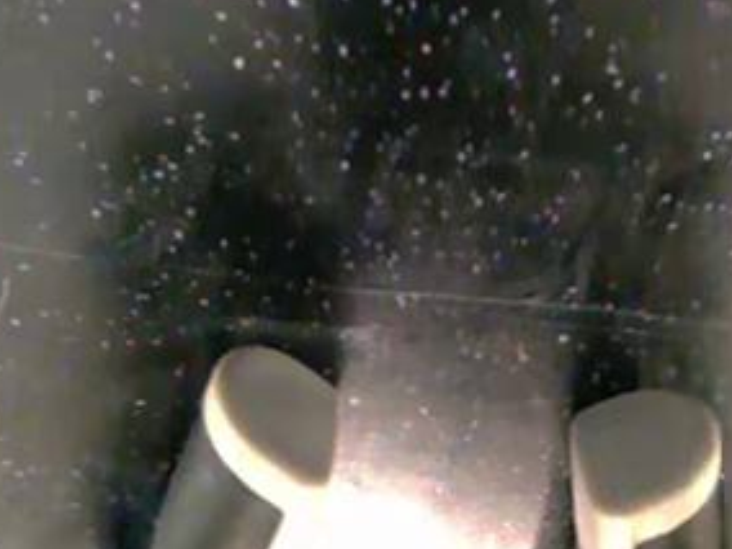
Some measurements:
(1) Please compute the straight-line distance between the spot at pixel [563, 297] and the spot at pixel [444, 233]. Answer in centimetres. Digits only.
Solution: 1.2
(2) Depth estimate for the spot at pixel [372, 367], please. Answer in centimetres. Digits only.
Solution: 7.7
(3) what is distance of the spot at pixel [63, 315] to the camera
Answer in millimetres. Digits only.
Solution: 76
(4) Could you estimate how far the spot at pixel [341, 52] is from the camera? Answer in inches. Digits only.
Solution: 2.6
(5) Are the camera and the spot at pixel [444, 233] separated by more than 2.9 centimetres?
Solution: yep
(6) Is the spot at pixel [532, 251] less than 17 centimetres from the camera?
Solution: yep
